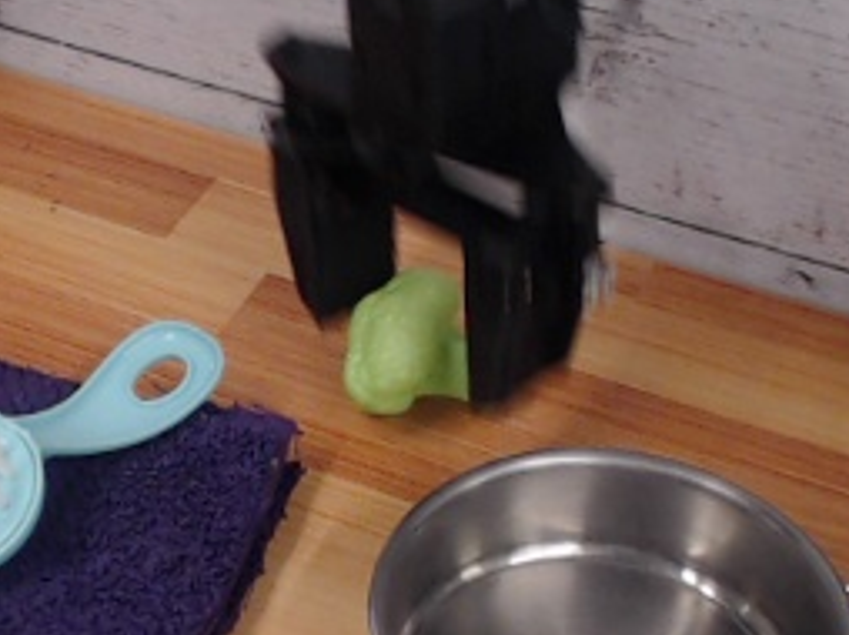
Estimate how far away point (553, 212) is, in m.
0.437
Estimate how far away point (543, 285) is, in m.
0.443
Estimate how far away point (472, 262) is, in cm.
44.2
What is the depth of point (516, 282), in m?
0.436
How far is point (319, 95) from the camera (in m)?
0.478
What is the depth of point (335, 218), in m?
0.492
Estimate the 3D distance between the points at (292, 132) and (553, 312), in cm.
7.4
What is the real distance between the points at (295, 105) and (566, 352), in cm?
8.7
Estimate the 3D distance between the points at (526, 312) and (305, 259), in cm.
7.4
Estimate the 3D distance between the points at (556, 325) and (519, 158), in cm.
5.1
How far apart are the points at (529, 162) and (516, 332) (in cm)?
3.8
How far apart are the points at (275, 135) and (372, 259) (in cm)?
4.7
